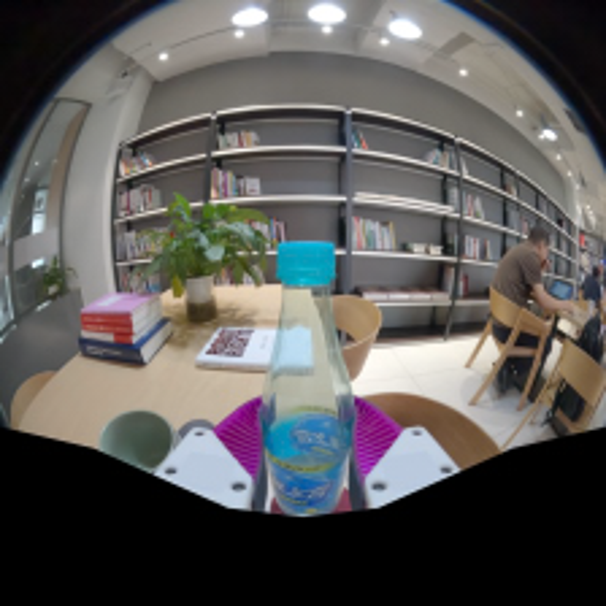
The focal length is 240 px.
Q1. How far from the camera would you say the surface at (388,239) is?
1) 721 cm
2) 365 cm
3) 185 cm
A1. 3

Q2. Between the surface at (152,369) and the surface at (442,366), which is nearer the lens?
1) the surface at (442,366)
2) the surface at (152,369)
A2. 2

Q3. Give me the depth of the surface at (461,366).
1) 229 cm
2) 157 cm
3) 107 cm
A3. 2

